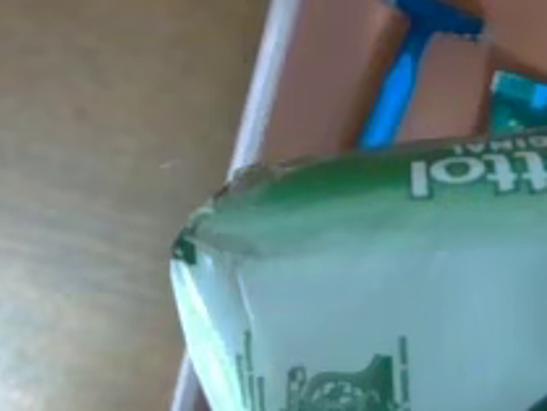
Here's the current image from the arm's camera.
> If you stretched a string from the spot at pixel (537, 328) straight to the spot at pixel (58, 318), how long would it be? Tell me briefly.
Looks like 13.6 inches.
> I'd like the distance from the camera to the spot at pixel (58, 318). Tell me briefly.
Around 15.2 inches.
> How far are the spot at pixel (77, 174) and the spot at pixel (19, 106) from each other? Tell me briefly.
I get 1.5 inches.
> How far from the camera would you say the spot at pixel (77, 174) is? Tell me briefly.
Its depth is about 14.9 inches.
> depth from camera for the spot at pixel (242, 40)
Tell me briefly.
The spot at pixel (242, 40) sits about 13.7 inches away.
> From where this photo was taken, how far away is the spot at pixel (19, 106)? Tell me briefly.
Approximately 15.1 inches.
